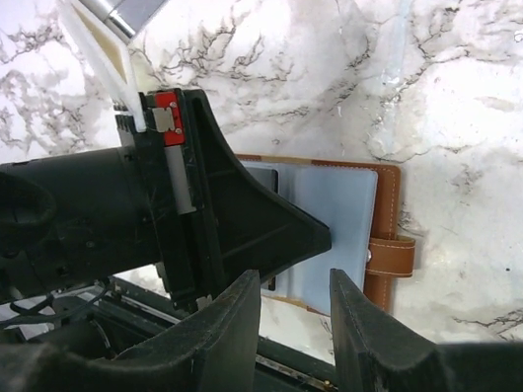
How far left or right should I steer the arm to line up with the wallet seen at column 391, row 251? (Unit: metres)
0.053 meters to the right
Tell me the along-axis distance from the gripper's tips to the wallet seen at column 391, row 251. (Unit: metres)
About 0.051 meters
